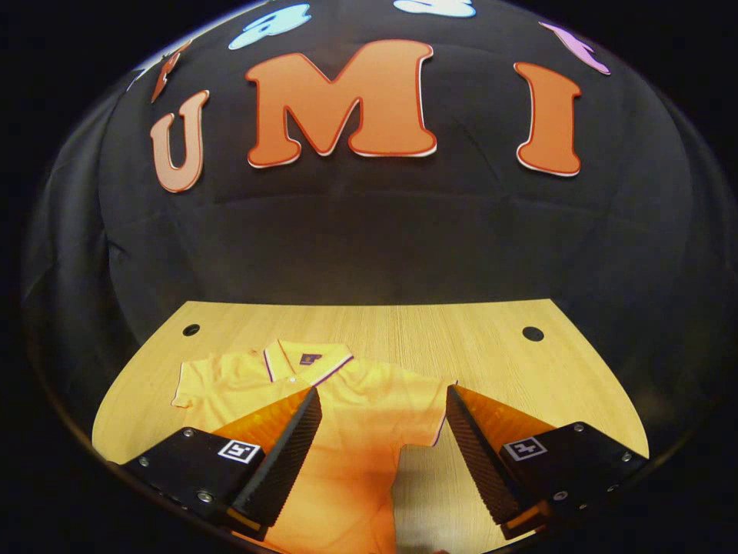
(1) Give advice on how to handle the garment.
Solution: Pinch the fabric gently and lift it slowly so it doesn't snag or bunch up.
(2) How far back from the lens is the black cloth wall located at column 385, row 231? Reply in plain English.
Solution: In this image, the depth of the black cloth wall located at column 385, row 231 is roughly 48.9 centimeters.
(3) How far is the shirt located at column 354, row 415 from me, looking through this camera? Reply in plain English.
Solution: The distance between the lens and the shirt located at column 354, row 415 is 31.2 centimeters.
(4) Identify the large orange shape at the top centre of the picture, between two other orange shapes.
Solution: It is a cut-out letter M on the black backdrop.
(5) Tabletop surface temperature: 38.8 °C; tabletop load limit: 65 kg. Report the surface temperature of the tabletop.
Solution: 38.8 °C
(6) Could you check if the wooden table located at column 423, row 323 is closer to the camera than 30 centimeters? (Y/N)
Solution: N
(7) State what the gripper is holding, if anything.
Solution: Nothing; the jaws are open.
